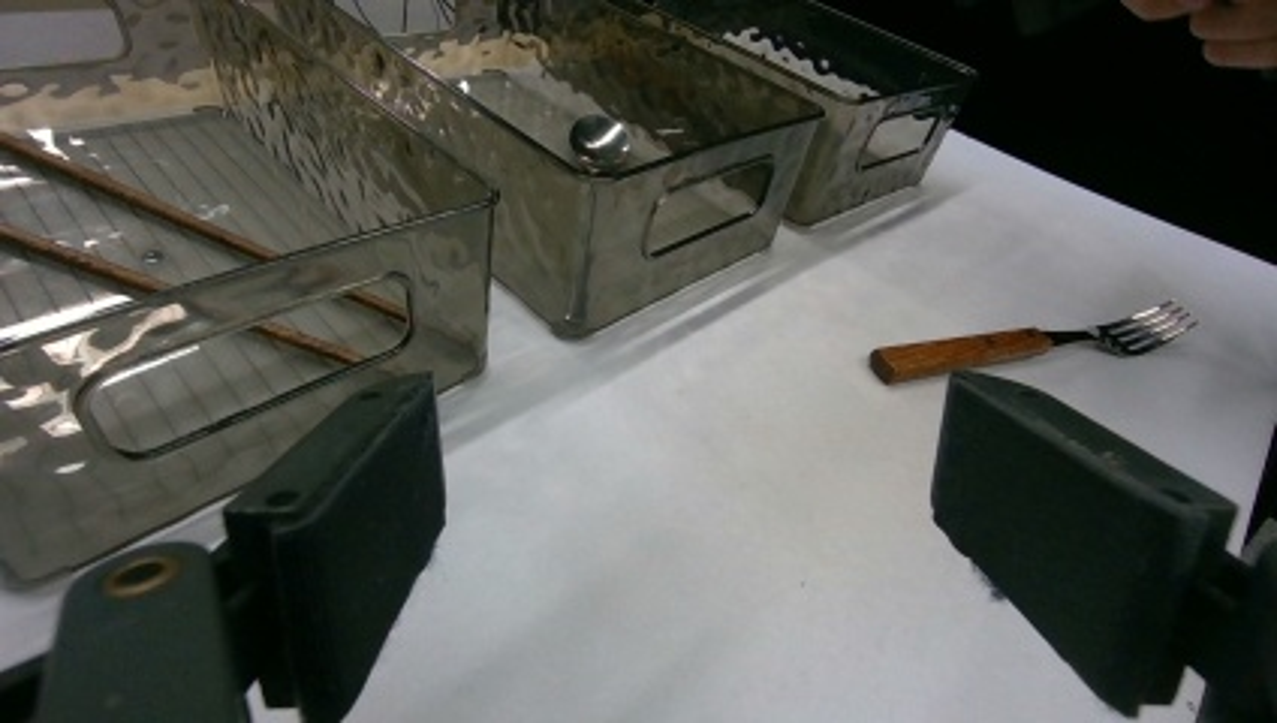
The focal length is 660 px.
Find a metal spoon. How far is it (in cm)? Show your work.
Pixel: (600, 137)
Endpoints: (570, 143), (627, 143)
Span in pixels = 627 − 570 = 57 px
Physical span ≈ 3.3 cm
Distance from the camera = focal length × physical span ÷ span in pixels = 660 × 3.3 ÷ 57 = 38.2 cm
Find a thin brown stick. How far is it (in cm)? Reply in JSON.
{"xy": [37, 245], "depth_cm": 25.2}
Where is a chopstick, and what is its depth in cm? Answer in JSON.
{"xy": [100, 182], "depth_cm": 28.8}
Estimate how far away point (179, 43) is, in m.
0.332
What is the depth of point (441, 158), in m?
0.218
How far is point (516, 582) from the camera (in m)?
0.192
